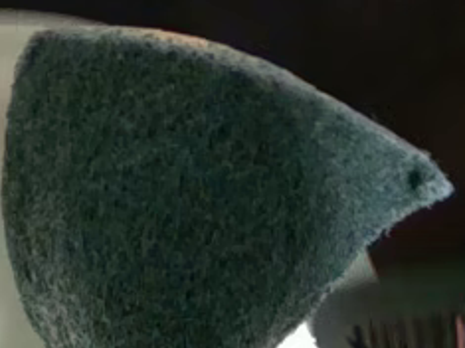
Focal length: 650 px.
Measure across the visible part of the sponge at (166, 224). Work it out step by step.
True span ≈ 5.0 cm
Edge pixels: (16, 80), (283, 336)
Span in pixels = √((283 - 16)² + (336 - 80)²) = 370 px
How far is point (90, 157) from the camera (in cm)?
8.1
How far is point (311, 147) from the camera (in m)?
0.082
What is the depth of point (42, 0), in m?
0.152
